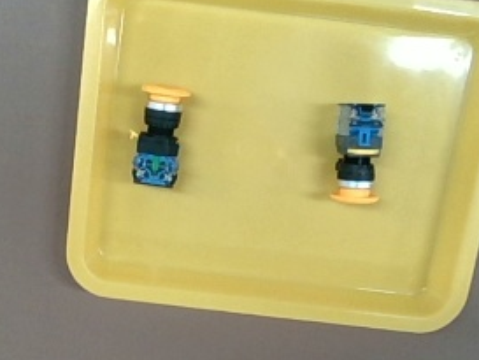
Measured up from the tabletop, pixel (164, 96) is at 2.6 centimeters.
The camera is 56.5 centimeters above the tabletop.
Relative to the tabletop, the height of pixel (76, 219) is 2.6 centimeters.
